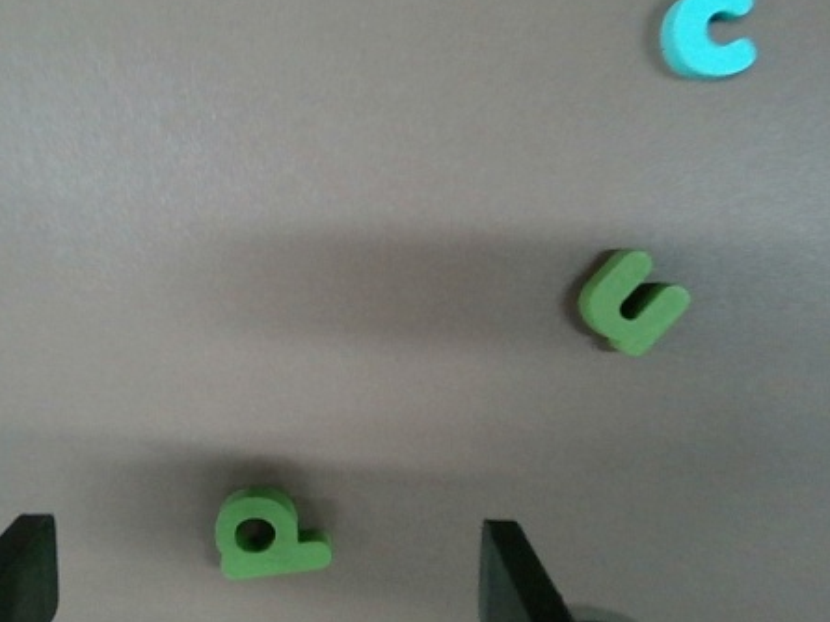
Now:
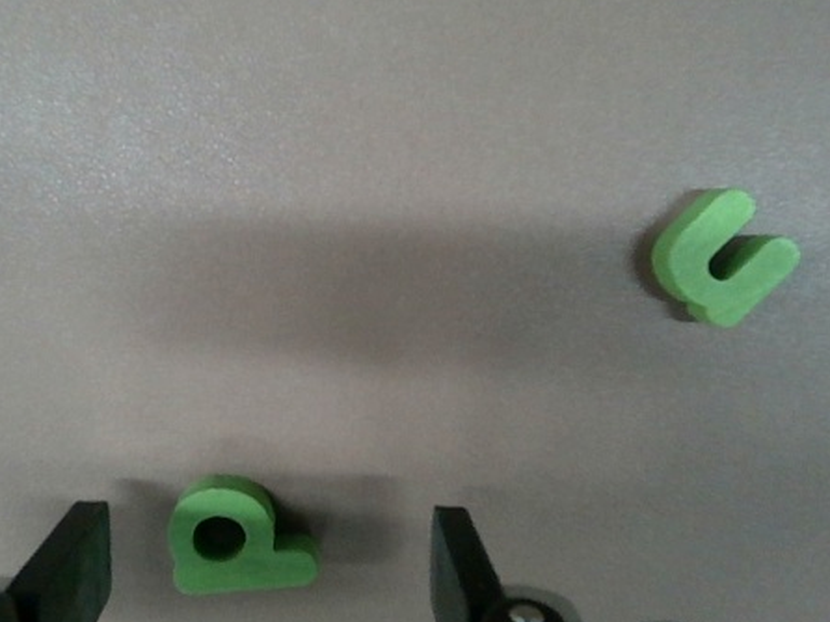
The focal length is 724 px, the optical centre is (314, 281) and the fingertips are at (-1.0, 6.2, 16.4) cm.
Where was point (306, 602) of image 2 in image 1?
[324, 581]
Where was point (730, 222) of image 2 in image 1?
[635, 275]
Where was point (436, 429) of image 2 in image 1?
[417, 431]
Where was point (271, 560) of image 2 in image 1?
[296, 550]
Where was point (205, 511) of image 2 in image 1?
[243, 514]
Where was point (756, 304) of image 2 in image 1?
[659, 337]
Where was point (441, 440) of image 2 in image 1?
[423, 440]
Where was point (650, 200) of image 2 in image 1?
[574, 258]
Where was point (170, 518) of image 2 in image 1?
[214, 518]
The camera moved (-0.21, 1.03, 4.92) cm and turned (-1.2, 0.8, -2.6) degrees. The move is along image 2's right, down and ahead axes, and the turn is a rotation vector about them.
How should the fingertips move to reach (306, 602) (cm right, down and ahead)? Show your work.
Match in image 1: (324, 581)
Lens distortion: small
With the camera's turn undone = (324, 581) rotated by (1.2, -0.8, 2.6) degrees = (301, 563)
Shift in y = 563 - 602 = -39 px
Pixels from centre = 563 - 281 = 282 px
Depth = (focal length * move down - pixels from centre * move ahead) / shift = (724 * 1.03 - 282 * 4.92) / (-39) = (745.72 - 1387.44) / (-39) = -641.72 / (-39) = 16.5 cm
Right of the camera = (x - centre x) * depth / focal length = (306 - 314) * 16.5 / 724 = -0.2 cm
Down from the camera = (y - centre y) * depth / focal length = (602 - 281) * 16.5 / 724 = 7.3 cm
Offset = (right, down, depth) - fingertips = (-0.2, 7.3, 16.5) - (-1.0, 6.2, 16.4) = (0.8, 1.1, 0.1) cm
If I closed now, would that point be between the fingertips? maybe
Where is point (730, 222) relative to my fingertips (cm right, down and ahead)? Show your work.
Match in image 1: (635, 275)
Lens distortion: small
With the camera's turn undone = (635, 275) rotated by (1.2, -0.8, 2.6) degrees = (623, 274)
Shift in x = 623 - 730 = -107 px
Pixels from centre = 623 - 314 = 309 px
Depth = (focal length * move right - pixels from centre * move ahead) / shift = (724 * (-0.21) - 309 * 4.92) / (-107) = (-152.04 - 1520.28) / (-107) = -1672.32 / (-107) = 15.6 cm
Right of the camera = (x - centre x) * depth / focal length = (730 - 314) * 15.6 / 724 = 9.0 cm
Down from the camera = (y - centre y) * depth / focal length = (222 - 281) * 15.6 / 724 = -1.3 cm
Offset = (right, down, depth) - fingertips = (9.0, -1.3, 15.6) - (-1.0, 6.2, 16.4) = (10.0, -7.5, -0.8) cm
If I closed now, would that point be between the fingertips? no
